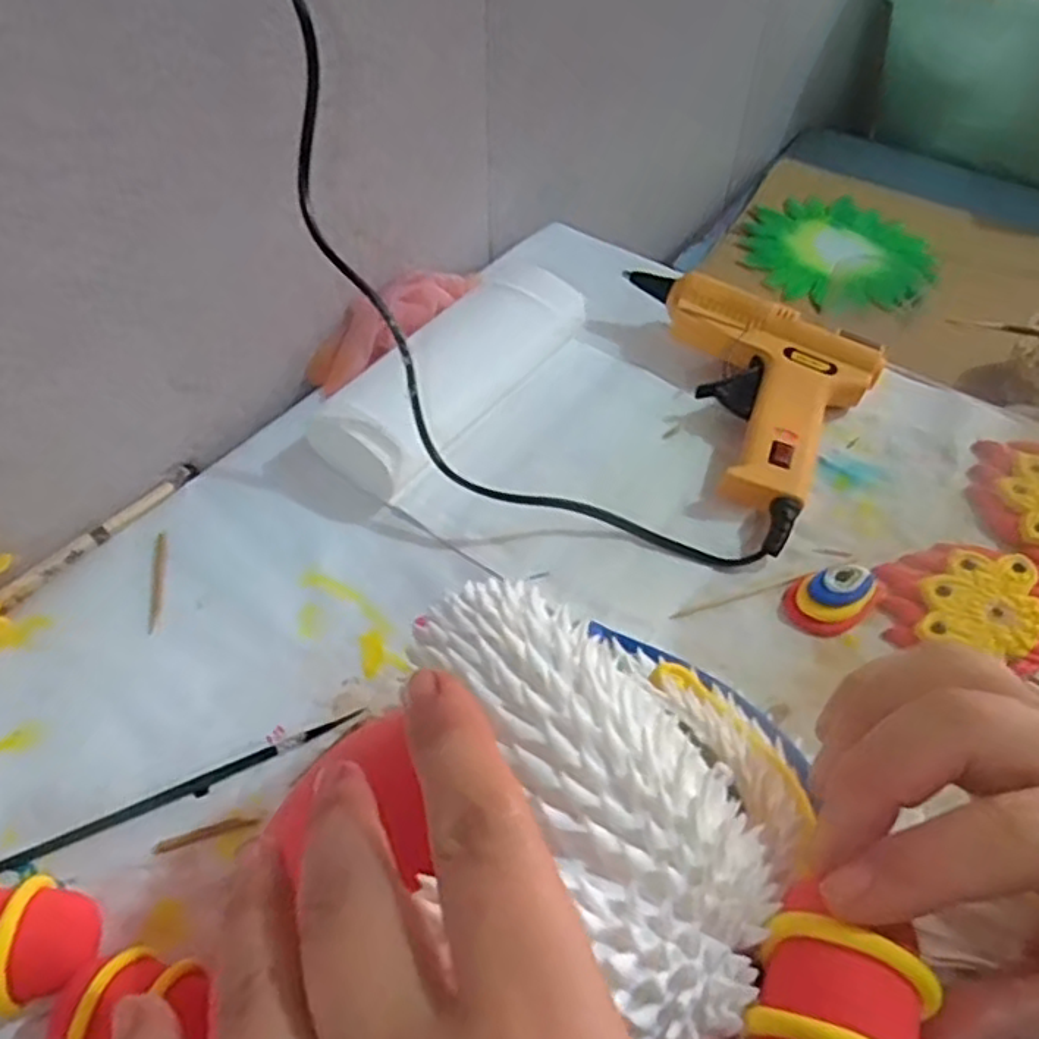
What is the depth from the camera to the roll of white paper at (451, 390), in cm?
43.4
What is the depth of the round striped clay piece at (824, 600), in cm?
36.5
